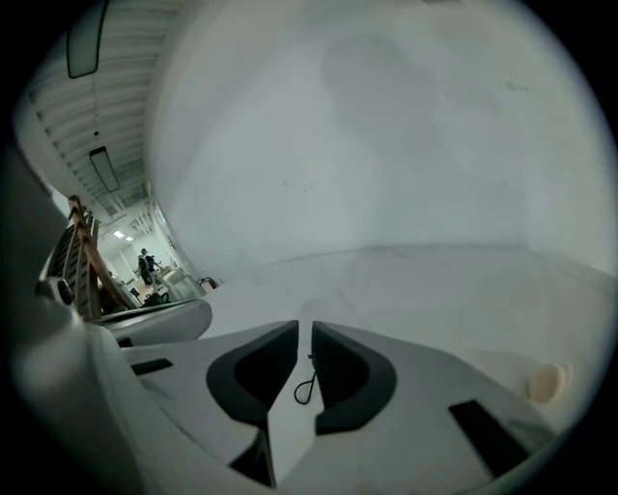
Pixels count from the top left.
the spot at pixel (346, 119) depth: 234 millimeters
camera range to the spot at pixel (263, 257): 616 millimeters
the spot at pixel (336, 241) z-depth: 392 millimeters
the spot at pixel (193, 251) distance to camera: 1289 millimeters
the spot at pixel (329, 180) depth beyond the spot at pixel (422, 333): 186 millimeters
